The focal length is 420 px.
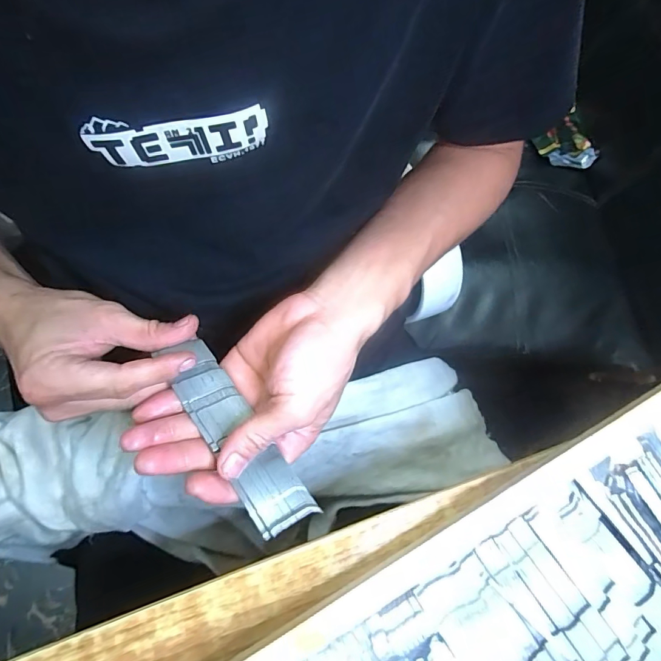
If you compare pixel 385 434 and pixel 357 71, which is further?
pixel 385 434

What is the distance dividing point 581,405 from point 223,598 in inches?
28.21

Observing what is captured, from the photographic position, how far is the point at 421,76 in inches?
9.62

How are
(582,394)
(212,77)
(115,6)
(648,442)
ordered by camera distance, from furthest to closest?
(582,394), (648,442), (212,77), (115,6)

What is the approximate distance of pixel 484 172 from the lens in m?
0.34

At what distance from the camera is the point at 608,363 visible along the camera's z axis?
2.304ft

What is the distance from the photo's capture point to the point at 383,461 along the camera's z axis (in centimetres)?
45.4

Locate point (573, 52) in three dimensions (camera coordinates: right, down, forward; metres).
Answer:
(0.162, -0.185, 0.274)

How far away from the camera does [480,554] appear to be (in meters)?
0.22

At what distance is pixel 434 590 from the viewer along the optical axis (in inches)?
8.51

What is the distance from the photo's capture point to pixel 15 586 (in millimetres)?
842

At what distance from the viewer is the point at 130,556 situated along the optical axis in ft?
1.43

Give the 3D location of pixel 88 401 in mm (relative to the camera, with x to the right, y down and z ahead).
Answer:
(-149, 43, 261)

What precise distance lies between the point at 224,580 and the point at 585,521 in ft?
0.64

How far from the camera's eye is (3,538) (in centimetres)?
38.0

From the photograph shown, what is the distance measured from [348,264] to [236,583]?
20.3cm

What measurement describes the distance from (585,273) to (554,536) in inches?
26.29

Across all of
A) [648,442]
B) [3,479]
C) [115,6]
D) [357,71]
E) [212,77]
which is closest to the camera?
[115,6]

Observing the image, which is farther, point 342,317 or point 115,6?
point 342,317

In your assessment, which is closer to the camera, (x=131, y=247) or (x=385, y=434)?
(x=131, y=247)

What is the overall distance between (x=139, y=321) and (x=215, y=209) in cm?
9.5

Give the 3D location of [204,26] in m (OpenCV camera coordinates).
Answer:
(-0.054, -0.131, 0.176)

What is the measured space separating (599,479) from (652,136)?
845 mm
